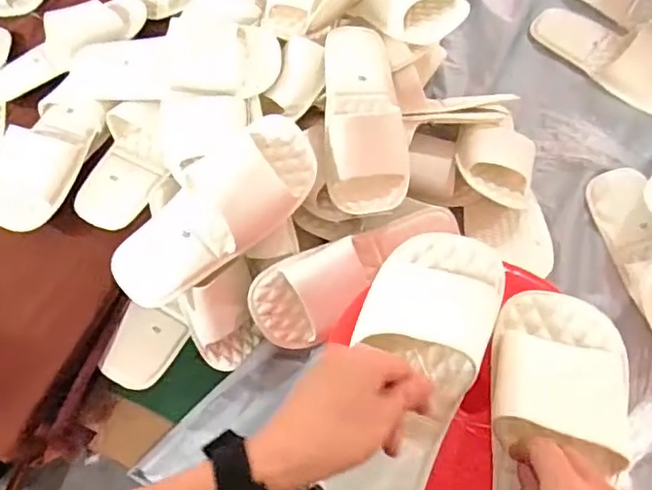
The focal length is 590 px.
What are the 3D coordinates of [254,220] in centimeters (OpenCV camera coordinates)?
(-7.7, -2.6, 63.6)

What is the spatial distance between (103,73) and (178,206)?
212 millimetres

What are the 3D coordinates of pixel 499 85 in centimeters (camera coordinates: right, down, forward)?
(26.7, -24.4, 91.1)

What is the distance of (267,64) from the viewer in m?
0.725

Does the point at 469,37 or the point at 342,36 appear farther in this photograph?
the point at 469,37

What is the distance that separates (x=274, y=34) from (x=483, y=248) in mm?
397

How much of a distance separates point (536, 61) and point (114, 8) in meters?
0.636

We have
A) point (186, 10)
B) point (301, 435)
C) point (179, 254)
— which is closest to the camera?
point (301, 435)

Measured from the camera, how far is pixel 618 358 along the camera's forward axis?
474 millimetres

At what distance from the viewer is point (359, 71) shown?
721 millimetres

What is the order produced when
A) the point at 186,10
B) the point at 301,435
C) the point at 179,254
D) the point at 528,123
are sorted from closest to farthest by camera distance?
1. the point at 301,435
2. the point at 179,254
3. the point at 186,10
4. the point at 528,123

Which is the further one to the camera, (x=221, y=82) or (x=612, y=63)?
(x=612, y=63)

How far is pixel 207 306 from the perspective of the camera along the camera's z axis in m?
0.686

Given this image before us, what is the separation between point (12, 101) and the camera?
78.5 centimetres

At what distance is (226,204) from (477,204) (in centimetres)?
33.6

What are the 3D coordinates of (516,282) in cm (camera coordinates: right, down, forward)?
(16.8, 3.3, 52.0)

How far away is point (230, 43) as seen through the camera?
2.388 ft

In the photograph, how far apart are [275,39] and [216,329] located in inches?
14.19

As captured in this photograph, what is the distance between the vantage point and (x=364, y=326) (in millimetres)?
498

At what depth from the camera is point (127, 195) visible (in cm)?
71.6

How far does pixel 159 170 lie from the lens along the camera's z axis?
726 mm

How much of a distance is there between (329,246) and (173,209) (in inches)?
7.13

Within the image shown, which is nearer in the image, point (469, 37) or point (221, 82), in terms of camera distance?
point (221, 82)
